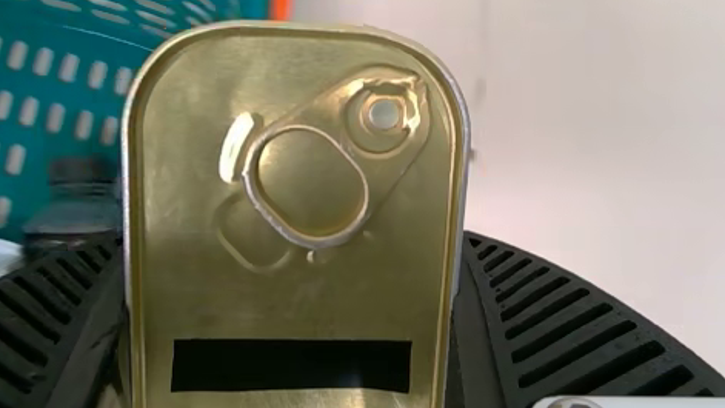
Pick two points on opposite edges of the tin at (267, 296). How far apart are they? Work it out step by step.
Real span ≈ 5.5 cm
Opposite edges: (128, 296), (451, 296)
Span in pixels = 451 - 128 = 323 px
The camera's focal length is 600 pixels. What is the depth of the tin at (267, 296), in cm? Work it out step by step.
Depth = focal length × real span / span in pixels = 600 × 5.5 / 323 = 10.2 cm
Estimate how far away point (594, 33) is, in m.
0.345
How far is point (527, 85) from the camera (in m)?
0.335
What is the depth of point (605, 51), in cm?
34.5
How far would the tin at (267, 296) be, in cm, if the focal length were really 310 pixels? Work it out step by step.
Depth = focal length × real span / span in pixels = 310 × 5.5 / 323 = 5.3 cm
